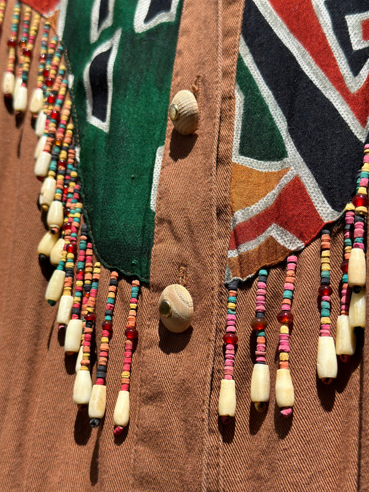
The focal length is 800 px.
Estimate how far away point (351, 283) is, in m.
0.297
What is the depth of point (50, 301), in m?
0.361
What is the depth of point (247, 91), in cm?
33.9
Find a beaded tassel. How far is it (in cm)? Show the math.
Pixel: (284, 344)
Endpoints: (283, 416), (291, 254)
Apparent size = √((291 − 283)² + (416 − 254)²) = 162 px
Real size ≈ 6.2 cm
Distance from the camera = focal length × real size ÷ apparent size = 800 × 6.2 ÷ 162 = 30.6 cm
